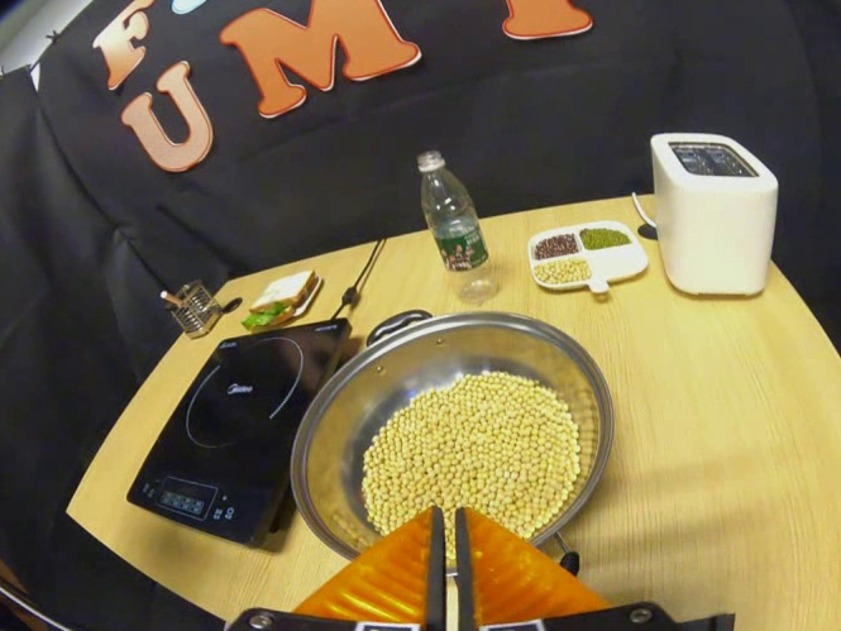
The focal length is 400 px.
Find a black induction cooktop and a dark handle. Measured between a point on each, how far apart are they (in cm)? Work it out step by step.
Black induction cooktop: at (214, 478), depth: about 34.8 cm
Dark handle: at (410, 318), depth: about 43.4 cm
Difference in the image plane: about 27.7 cm
Depth difference = 43.4 - 34.8 = 8.6 cm
Straight-line distance = sqrt(difference in the image plane^2 + depth difference^2) = sqrt(27.7^2 + 8.6^2) = 29.0 cm
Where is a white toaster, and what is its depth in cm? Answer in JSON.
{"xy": [713, 178], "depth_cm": 30.8}
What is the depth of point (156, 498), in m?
0.342
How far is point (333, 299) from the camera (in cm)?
67.0
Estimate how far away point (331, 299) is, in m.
0.672
